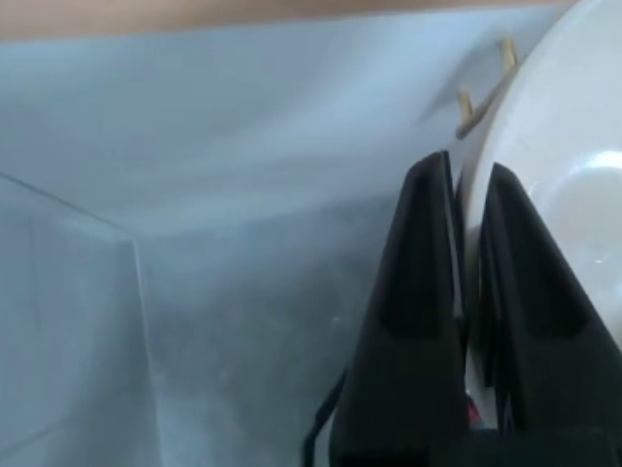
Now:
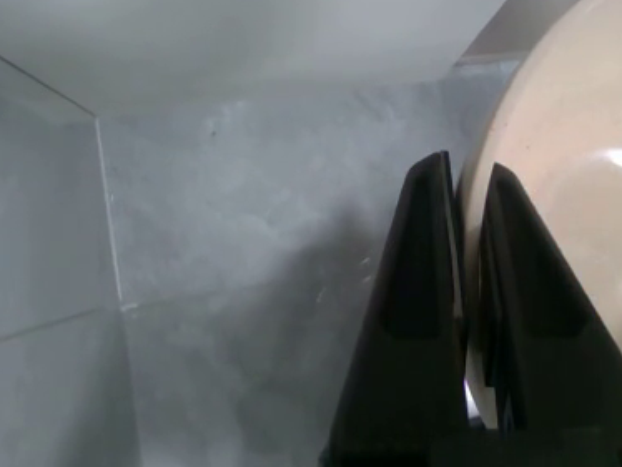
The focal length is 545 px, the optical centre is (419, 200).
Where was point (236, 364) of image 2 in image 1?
[243, 421]
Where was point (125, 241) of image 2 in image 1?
[155, 326]
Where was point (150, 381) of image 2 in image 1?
[174, 437]
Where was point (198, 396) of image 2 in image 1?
[212, 448]
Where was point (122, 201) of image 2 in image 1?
[152, 294]
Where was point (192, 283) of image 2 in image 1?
[207, 357]
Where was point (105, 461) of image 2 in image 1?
out of view
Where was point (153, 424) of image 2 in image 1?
out of view
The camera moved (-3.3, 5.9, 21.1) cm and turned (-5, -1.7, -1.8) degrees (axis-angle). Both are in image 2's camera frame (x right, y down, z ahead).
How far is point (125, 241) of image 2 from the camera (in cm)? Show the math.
In image 1: (155, 326)
Lens distortion: small
Without the rotation = (155, 326) rotated by (5, 1.7, 1.8) degrees = (176, 268)
Disparity in x = 176 - 125 = 51 px
Pixels from centre = 176 - 419 = -243 px
Depth = (focal length · move right - pixels from centre · move ahead) / disparity = (545 · (-3.3) - (-243) · 21.1) / 51 = (-1798.5 - (-5127.3)) / 51 = 3328.8 / 51 = 65.3 cm
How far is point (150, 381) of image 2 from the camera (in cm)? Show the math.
In image 1: (174, 437)
Lens distortion: small
Without the rotation = (174, 437) rotated by (5, 1.7, 1.8) degrees = (194, 373)
Disparity in x = 194 - 150 = 44 px
Pixels from centre = 194 - 419 = -225 px
Depth = (focal length · move right - pixels from centre · move ahead) / disparity = (545 · (-3.3) - (-225) · 21.1) / 44 = (-1798.5 - (-4747.5)) / 44 = 2949 / 44 = 67.0 cm
